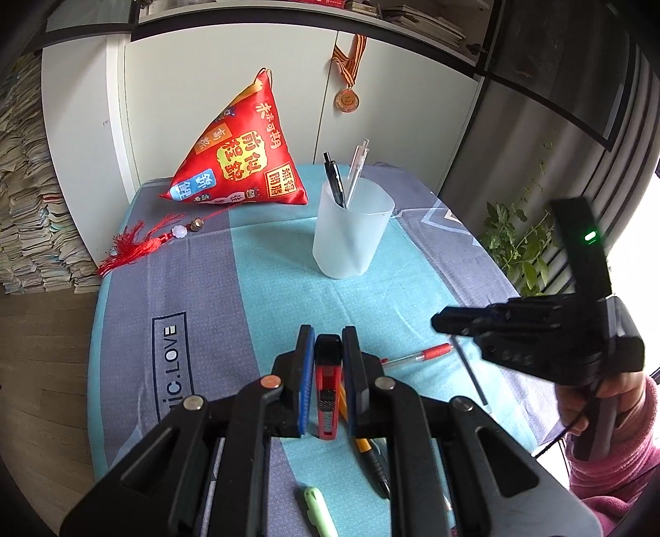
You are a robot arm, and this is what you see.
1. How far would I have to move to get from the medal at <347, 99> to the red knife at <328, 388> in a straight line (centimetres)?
Around 66.8 centimetres.
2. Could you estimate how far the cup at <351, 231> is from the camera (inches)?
It's 9.5 inches away.
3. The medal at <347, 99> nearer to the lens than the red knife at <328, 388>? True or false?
False.
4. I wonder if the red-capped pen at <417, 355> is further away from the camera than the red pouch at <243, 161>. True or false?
False.
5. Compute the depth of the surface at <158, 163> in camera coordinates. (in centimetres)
Approximately 52.2 centimetres.
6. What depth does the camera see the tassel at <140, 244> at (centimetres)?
The depth is 25.6 centimetres.
